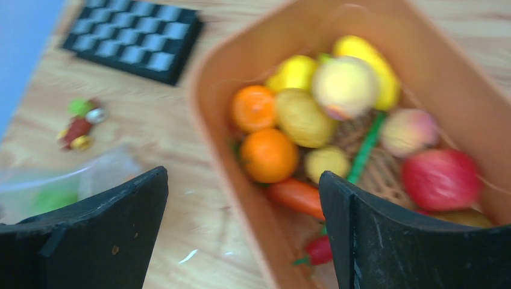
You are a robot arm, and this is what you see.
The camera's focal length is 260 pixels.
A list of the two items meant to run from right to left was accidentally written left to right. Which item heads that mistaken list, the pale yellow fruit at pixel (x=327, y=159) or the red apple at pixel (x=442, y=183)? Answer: The pale yellow fruit
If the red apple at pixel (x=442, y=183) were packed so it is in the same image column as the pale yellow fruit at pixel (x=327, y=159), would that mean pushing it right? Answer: No
